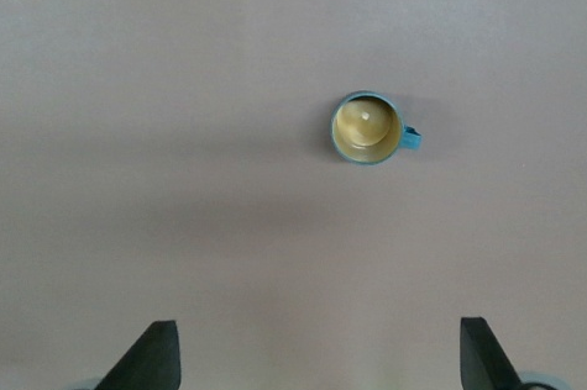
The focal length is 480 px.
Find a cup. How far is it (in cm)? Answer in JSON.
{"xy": [368, 127], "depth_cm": 62.5}
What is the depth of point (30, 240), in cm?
67.0
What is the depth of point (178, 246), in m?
0.669
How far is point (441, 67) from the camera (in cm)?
61.7
